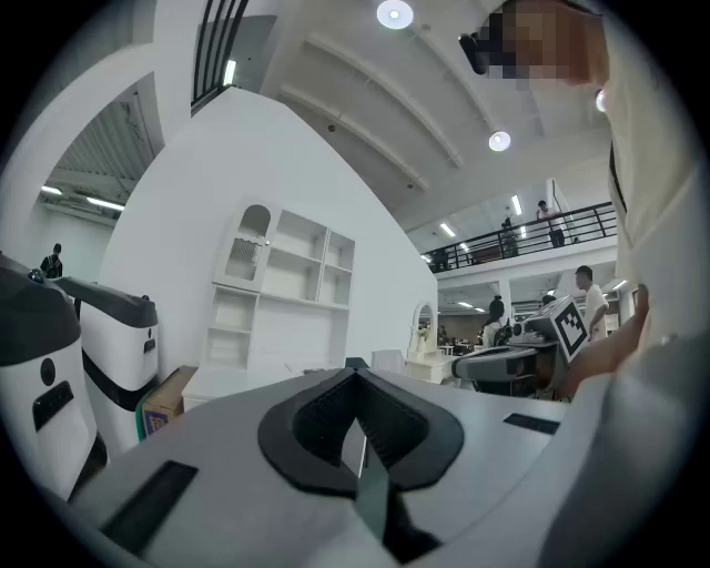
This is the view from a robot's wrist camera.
The point at 261,190 is how far from the point at 242,204? I need it in m.
Answer:
0.44
The point at 285,254 is how far from the point at 362,196? I need it in m.
Answer:
1.38
The point at 261,375 is how far from the point at 325,287? I need it in m.
Answer:
0.90
Check which of the point at 362,196 and the point at 261,375 is farther from the camera.
Answer:
point at 362,196
